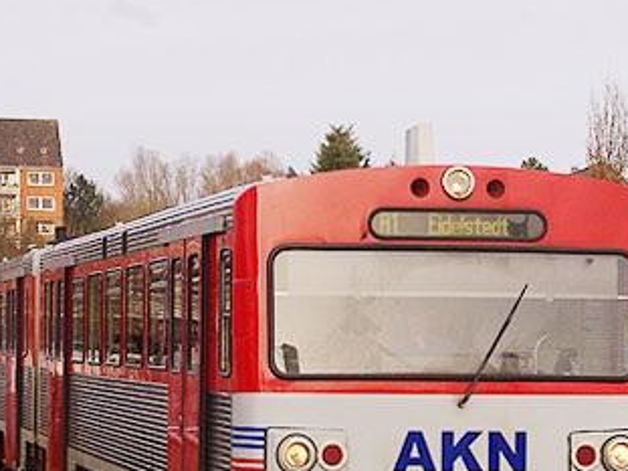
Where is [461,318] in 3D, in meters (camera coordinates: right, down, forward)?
(0.86, 0.49, 10.52)

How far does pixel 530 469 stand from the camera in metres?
10.4

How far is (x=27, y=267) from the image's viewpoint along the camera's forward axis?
2038cm

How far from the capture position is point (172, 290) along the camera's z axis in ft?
40.3

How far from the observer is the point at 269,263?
1034 centimetres

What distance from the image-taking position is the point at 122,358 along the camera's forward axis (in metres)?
14.2

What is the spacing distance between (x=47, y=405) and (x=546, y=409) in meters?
8.83

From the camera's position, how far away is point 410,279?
34.5ft

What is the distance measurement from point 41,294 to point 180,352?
7.41 meters

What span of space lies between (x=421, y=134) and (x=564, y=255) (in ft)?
5.84

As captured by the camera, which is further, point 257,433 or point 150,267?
point 150,267

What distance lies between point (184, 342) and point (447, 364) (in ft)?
6.92

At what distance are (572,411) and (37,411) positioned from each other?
9.81m

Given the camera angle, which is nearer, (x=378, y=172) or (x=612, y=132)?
(x=378, y=172)

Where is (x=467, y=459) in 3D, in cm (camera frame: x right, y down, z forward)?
(88, 129, 1029)

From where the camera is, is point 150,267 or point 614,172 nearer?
point 150,267

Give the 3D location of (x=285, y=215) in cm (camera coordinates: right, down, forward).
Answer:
(-16, -12, 1039)

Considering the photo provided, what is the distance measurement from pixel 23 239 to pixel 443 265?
69328 mm

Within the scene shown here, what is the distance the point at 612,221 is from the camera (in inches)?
425

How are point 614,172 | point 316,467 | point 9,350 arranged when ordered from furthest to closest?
point 614,172 > point 9,350 > point 316,467

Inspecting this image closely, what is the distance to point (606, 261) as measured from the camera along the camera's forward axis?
10.8m

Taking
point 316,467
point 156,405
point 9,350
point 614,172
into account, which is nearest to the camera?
point 316,467

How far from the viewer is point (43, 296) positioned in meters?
18.9
